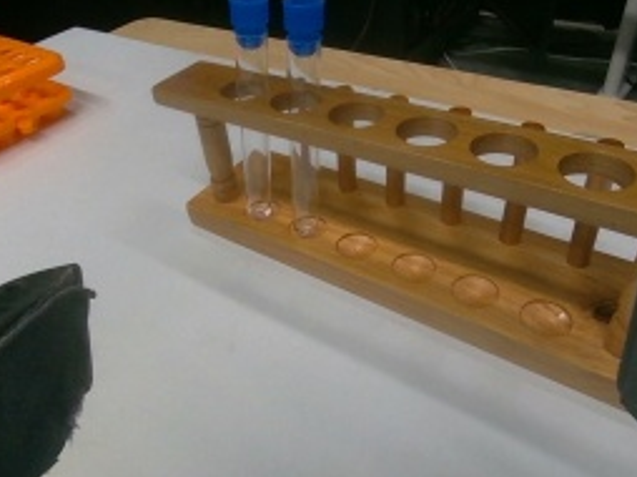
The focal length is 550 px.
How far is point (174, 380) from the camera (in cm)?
23.7
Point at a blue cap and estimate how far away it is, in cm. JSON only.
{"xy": [304, 6], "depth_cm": 20.4}
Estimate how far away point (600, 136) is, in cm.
37.3
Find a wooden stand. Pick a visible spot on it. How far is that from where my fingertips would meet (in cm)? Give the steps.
Where the fingertips would meet: at (340, 287), depth ≈ 11.2 cm
Wooden stand: at (515, 287), depth ≈ 23.5 cm
Ahead = object depth - fingertip depth = 23.5 - 11.2 = 12.3 cm
Right of the fingertips ≈ 8.5 cm
Down from the fingertips ≈ 0.7 cm
Total distance = sqrt(ahead^2 + right^2 + down^2) = sqrt(12.3^2 + 8.5^2 + 0.7^2) = 15.0 cm
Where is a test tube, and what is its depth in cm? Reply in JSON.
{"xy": [249, 1], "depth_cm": 21.9}
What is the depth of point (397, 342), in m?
0.24
